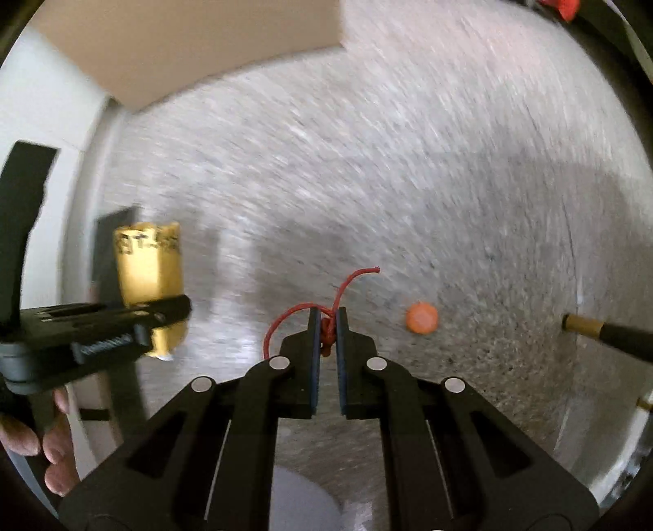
Tell me the distance between the point at (385, 199) and the point at (402, 278).
Options: 5 centimetres | 8 centimetres | 15 centimetres
Answer: 8 centimetres
Tell me the distance between the point at (418, 318) and the point at (148, 115).
Options: 85 centimetres | 56 centimetres
Answer: 56 centimetres
Tell me the distance between the point at (318, 157) and the point at (185, 366).
Options: 17 centimetres | 30 centimetres
Answer: 30 centimetres
How far is the point at (418, 318) from me, looking through this camera?
Options: 22 centimetres | 33 centimetres | 50 centimetres | 75 centimetres
Answer: 22 centimetres
Which of the point at (385, 199) or the point at (148, 115) is the shorter distance from the camera?
Options: the point at (385, 199) | the point at (148, 115)
Answer: the point at (385, 199)
Tell me the distance from the viewpoint to the point at (402, 278).
Options: 24 centimetres | 45 centimetres
Answer: 24 centimetres
how far away is the point at (185, 366) from the camera in this shot
Options: 36 centimetres | 12 centimetres | 25 centimetres | 18 centimetres
Answer: 25 centimetres
Tell me how far into the scene the point at (318, 157) sits, measured from the camera.
Options: 27 centimetres | 14 centimetres | 54 centimetres | 107 centimetres
Answer: 27 centimetres
